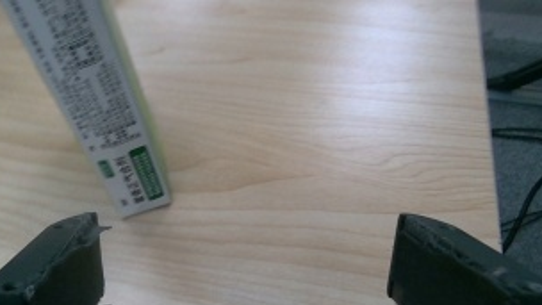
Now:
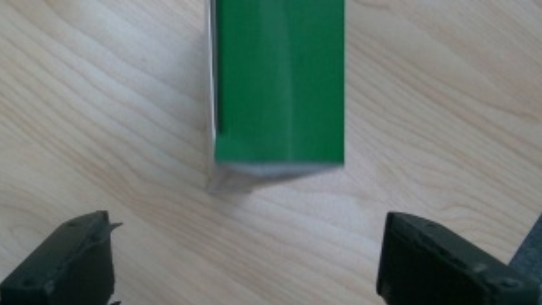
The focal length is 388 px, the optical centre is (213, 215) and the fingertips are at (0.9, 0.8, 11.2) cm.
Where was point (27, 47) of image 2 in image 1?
out of view
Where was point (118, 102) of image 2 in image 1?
[28, 175]
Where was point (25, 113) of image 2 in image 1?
out of view
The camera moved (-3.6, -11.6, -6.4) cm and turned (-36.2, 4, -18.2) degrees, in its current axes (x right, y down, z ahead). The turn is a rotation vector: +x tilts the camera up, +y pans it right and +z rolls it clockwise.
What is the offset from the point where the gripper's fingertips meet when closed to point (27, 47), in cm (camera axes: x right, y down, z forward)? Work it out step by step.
In image 1: out of view, so can't triangulate
Depth by eye: about 21.1 cm
Right of the camera = (x - centre x) * depth / focal length = (27 - 213) * 21.1 / 388 = -10.1 cm
Down from the camera = (y - centre y) * depth / focal length = (47 - 215) * 21.1 / 388 = -9.1 cm
Offset = (right, down, depth) - fingertips = (-10.1, -9.1, 21.1) - (0.9, 0.8, 11.2) = (-11.0, -9.9, 9.9) cm
Between the fingers? no
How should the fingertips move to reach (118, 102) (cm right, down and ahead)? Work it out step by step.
In image 1: (28, 175)
Lens distortion: small
Without the rotation = (28, 175) rotated by (36.2, -4, 18.2) degrees = (-11, -246)
Parallax in y = -246 - 102 = -348 px
Pixels from centre = -246 - 215 = -461 px
Depth = (focal length * move down - pixels from centre * move ahead) / parallax = (388 * (-11.6) - (-461) * (-6.4)) / (-348) = (-4500.8 - 2950.4) / (-348) = -7451.2 / (-348) = 21.4 cm
Right of the camera = (x - centre x) * depth / focal length = (118 - 213) * 21.4 / 388 = -5.2 cm
Down from the camera = (y - centre y) * depth / focal length = (102 - 215) * 21.4 / 388 = -6.2 cm
Offset = (right, down, depth) - fingertips = (-5.2, -6.2, 21.4) - (0.9, 0.8, 11.2) = (-6.1, -7.0, 10.2) cm
Between the fingers? no
